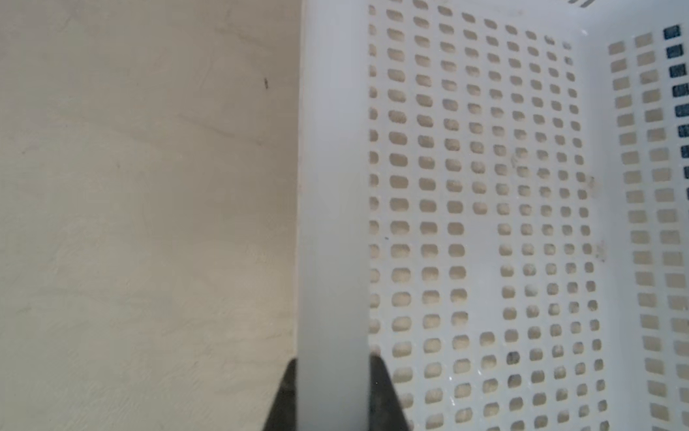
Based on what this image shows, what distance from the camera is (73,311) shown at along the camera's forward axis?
174mm

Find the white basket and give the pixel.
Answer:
[333,94]

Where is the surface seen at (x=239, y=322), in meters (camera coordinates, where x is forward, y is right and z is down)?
(0.198, -0.046, 0.041)

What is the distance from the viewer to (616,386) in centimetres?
27.2

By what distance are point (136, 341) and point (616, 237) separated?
0.266 m

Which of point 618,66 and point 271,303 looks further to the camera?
point 618,66

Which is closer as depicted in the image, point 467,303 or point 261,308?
point 261,308

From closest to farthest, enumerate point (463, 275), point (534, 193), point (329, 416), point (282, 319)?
point (329, 416) < point (282, 319) < point (463, 275) < point (534, 193)

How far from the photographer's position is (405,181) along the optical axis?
0.713 ft

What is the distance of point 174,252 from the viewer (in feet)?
0.616

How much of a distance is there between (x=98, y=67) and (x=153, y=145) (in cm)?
3.8

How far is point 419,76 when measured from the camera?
222 mm

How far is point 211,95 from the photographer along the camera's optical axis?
19.4 centimetres

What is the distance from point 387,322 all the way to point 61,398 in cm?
13.2

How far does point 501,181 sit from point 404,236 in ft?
0.231

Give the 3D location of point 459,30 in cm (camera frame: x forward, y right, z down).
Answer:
(23.5, 6.4, -9.7)

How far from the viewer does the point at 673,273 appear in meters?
0.253

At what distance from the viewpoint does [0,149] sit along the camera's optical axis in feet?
0.538
